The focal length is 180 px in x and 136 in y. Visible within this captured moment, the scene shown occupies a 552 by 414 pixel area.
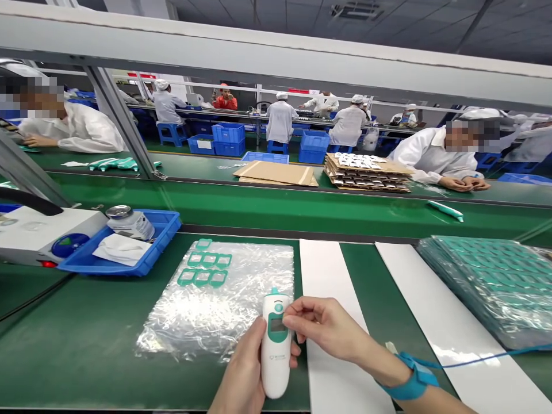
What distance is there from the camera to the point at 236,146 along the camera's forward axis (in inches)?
123.51

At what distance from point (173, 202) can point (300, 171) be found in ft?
2.150

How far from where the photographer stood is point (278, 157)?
1.737m

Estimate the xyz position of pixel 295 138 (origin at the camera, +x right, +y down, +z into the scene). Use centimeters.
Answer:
(38.4, -174.4, 337.7)

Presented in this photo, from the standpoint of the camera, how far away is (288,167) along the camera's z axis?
98.2 cm

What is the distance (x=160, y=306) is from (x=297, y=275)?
0.852 feet

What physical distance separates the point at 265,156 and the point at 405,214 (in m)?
1.347

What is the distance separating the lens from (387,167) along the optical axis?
2.630 feet

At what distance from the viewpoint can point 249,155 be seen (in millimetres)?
1784

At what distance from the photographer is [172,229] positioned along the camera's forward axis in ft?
1.541

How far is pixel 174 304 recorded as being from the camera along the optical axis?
32.8 cm

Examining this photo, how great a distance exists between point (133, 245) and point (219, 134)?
2.878m

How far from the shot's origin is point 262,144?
3854 millimetres

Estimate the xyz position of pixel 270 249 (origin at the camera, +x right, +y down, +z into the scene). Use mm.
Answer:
(-12, 136, 439)

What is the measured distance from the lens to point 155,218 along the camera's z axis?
48.3 cm

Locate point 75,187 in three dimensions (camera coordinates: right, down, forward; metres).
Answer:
(-1.220, -0.156, 1.142)

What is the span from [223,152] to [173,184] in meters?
2.691
